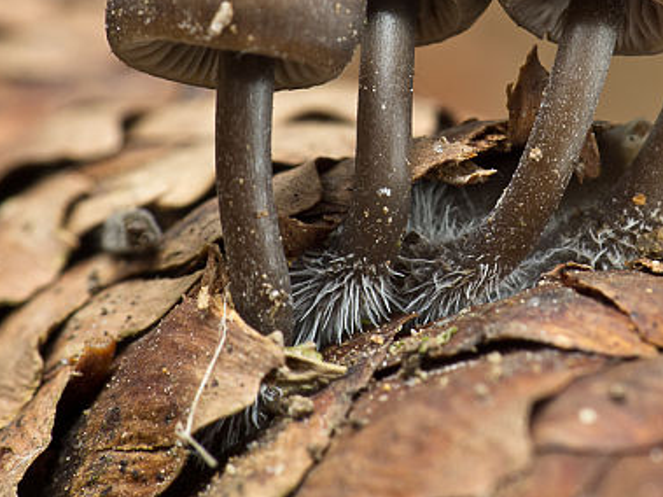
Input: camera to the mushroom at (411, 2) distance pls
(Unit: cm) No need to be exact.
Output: 7
